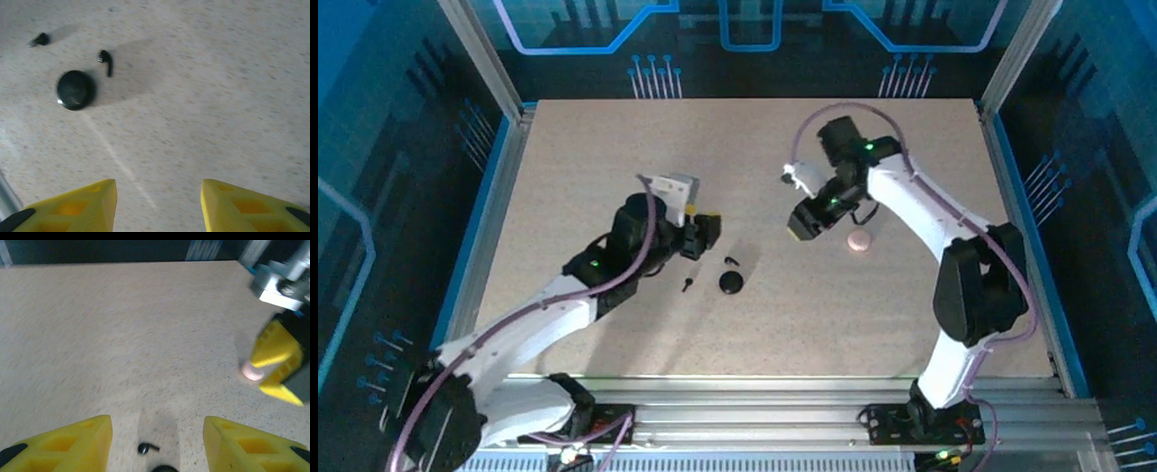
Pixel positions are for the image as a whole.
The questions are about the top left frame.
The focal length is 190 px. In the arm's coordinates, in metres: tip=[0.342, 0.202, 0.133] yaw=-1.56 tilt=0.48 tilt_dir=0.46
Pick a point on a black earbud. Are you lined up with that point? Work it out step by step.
Black earbud: pixel (105, 57)
Going straight down, the gripper lands at: (182, 145)
Gap right in the picture ≈ -0.088 m
Gap up in the picture ≈ 0.102 m
Picture right, in the arm's axes = (cos(yaw), sin(yaw)) = (cos(-1.56), sin(-1.56)) = (0.011, -1.000)
Picture up, in the arm's axes = (-sin(yaw), cos(yaw)) = (1.000, 0.011)
Move = gap right × picture right + gap up × picture up = -0.088 × (0.011, -1.000) + 0.102 × (1.000, 0.011) = (0.101, 0.089) m
Goal = tip + move = (0.342, 0.202) + (0.101, 0.089) = (0.443, 0.291) m
Distance to move = √(0.101² + 0.089²) = 0.135 m
Lined up (within 0.02 m)? 0.135 ≥ 0.02, so no
